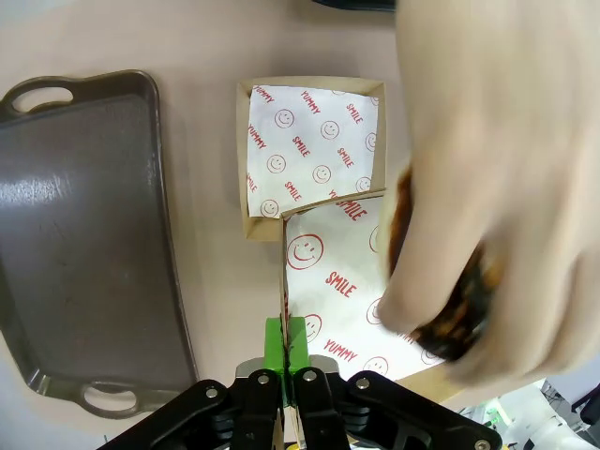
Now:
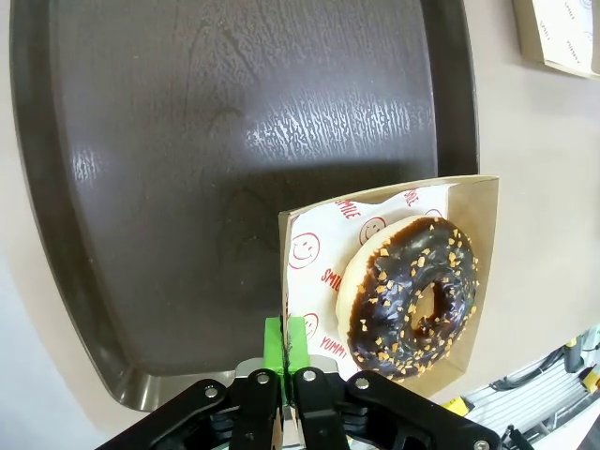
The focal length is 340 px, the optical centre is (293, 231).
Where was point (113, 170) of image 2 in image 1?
[15, 281]
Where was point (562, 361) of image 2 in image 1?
hidden
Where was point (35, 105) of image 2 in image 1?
out of view
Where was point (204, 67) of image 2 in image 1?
[44, 239]
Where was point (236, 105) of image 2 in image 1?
[59, 260]
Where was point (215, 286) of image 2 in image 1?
[64, 344]
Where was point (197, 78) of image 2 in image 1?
[41, 244]
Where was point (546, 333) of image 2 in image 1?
hidden
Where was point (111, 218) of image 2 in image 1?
[17, 302]
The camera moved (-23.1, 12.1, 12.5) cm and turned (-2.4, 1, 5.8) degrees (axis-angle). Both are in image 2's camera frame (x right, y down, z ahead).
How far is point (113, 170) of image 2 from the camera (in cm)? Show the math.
In image 1: (15, 281)
Lens distortion: too large to triangulate
Depth by eye ≈ 19.1 cm
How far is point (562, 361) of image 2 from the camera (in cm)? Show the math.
In image 1: hidden, so can't triangulate
Depth by eye ≈ 57.7 cm
